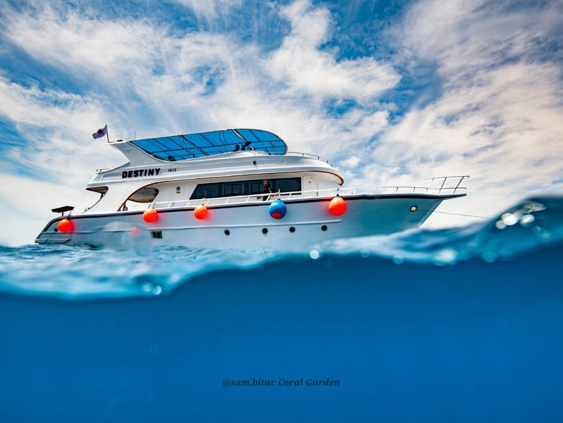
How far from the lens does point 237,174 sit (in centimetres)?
1247

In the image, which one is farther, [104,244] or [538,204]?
[104,244]

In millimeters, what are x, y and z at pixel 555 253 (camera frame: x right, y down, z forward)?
(7195, 1091, 7719)

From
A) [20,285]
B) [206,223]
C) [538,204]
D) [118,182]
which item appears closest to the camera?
[538,204]

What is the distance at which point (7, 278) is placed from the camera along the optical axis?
8.73 m

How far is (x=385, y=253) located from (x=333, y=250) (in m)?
1.54

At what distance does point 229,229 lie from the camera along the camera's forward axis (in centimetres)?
1129

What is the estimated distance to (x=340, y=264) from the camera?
29.7ft

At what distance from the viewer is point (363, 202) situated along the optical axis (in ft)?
33.6

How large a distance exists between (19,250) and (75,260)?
3.26 meters

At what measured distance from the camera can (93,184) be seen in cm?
1423

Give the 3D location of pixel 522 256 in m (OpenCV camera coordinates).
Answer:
(6.51, 1.21, 7.93)

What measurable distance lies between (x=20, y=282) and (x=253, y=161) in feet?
28.6

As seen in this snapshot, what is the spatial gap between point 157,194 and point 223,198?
3.79 m

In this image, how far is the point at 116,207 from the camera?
530 inches

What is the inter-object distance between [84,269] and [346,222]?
28.6 feet

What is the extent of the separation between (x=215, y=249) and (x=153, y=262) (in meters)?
2.25

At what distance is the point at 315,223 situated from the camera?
10.6 metres

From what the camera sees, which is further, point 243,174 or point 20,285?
point 243,174

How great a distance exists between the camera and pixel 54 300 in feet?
29.5

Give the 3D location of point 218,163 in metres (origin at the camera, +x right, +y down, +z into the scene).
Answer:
(-2.78, -2.11, 13.02)

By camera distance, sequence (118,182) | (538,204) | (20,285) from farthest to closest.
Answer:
(118,182) → (20,285) → (538,204)
